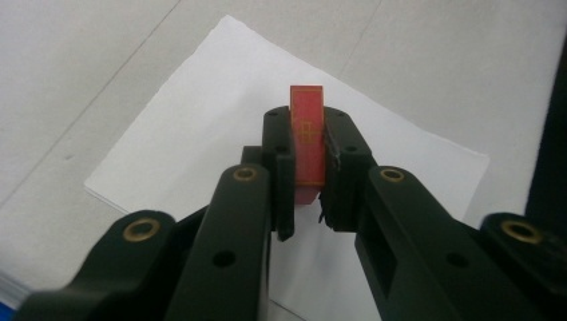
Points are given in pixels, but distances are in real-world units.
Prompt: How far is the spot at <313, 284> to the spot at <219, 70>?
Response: Roughly 104 millimeters.

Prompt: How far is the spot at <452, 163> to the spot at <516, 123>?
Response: Roughly 50 millimeters.

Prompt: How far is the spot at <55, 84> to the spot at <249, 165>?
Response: Roughly 109 millimeters.

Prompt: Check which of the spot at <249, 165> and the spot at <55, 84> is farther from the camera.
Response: The spot at <55, 84>.

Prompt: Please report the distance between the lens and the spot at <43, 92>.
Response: Roughly 128 millimeters.

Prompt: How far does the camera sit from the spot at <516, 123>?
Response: Roughly 151 millimeters.

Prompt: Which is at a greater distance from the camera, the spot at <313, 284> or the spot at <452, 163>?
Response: The spot at <452, 163>.

